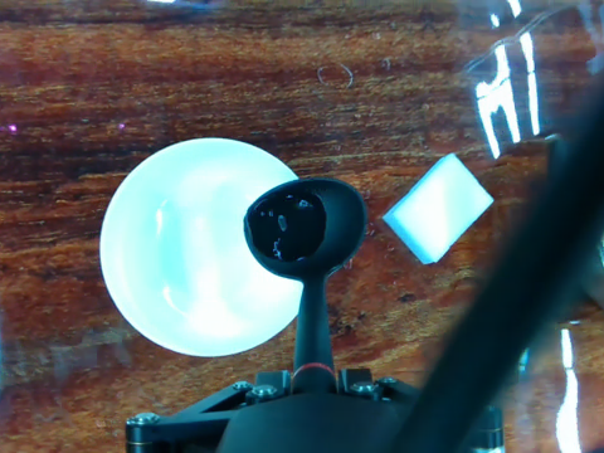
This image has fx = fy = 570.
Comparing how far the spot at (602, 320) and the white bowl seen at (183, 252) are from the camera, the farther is the spot at (602, 320).
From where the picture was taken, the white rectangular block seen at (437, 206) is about 59.7 centimetres away.
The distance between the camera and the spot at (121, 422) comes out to 52.1 centimetres.
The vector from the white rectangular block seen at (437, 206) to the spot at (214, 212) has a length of 23.2 centimetres.
